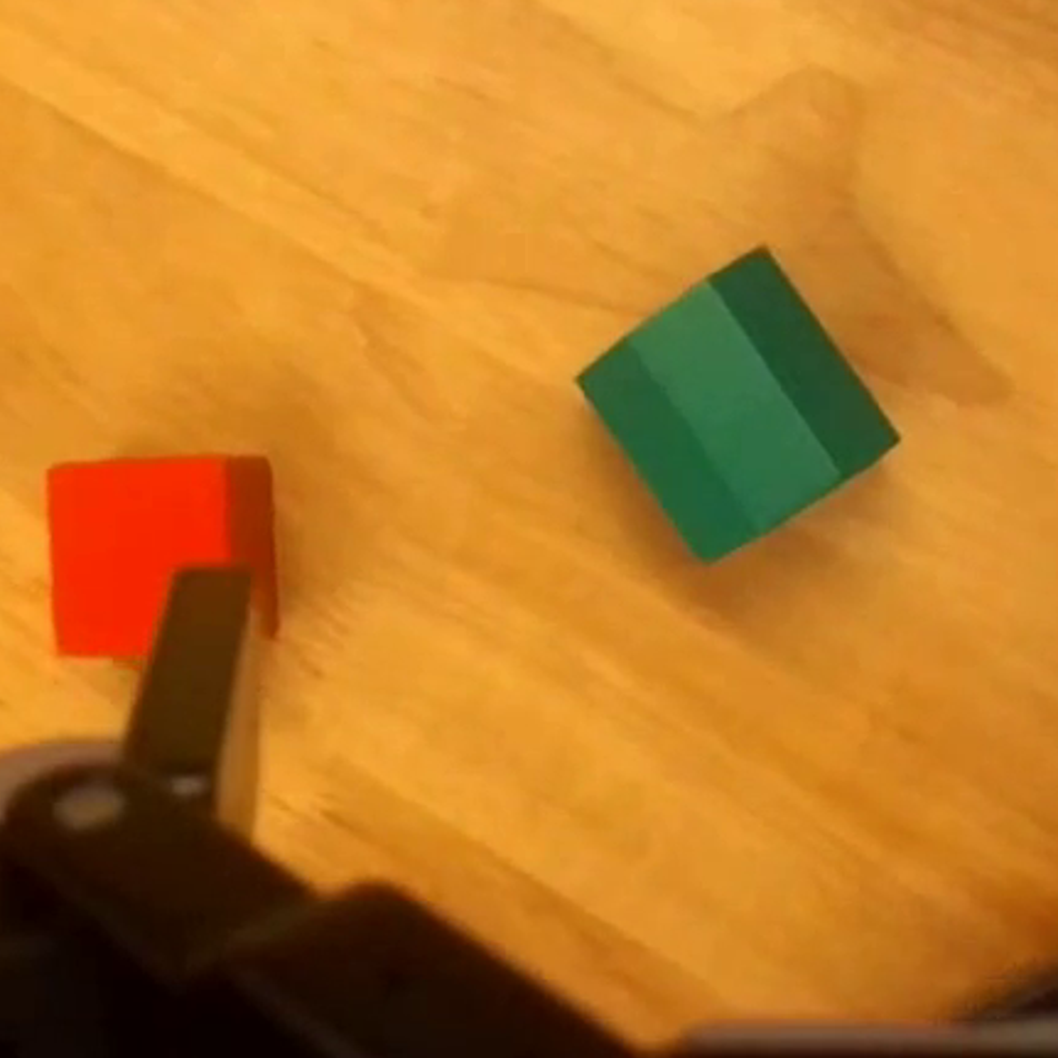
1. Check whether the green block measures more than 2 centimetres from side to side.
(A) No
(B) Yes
B
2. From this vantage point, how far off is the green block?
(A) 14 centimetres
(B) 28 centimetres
B
